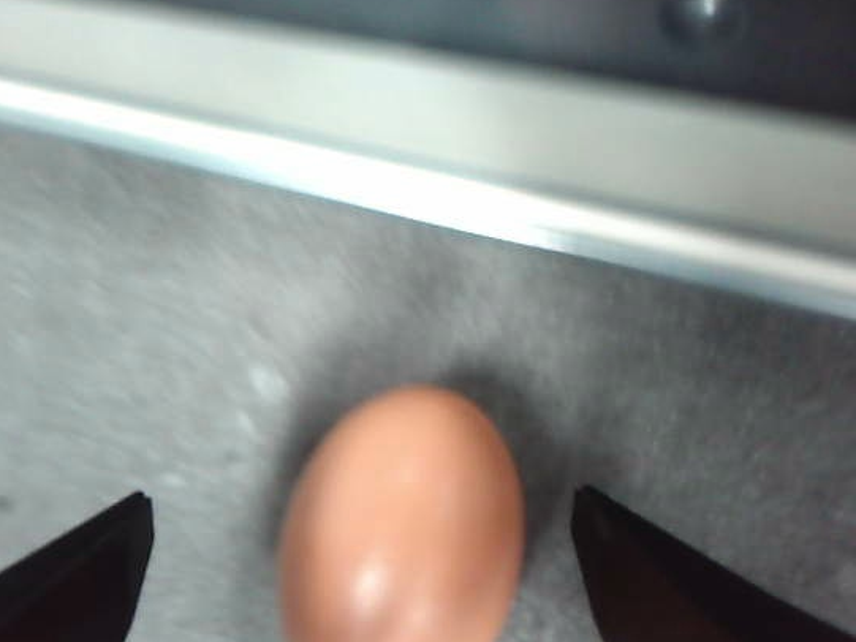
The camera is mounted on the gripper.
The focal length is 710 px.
Question: Please say distance from gripper finger tip until the egg. [centimeters] Roughly is fine. Spell it out.
Answer: one centimetre

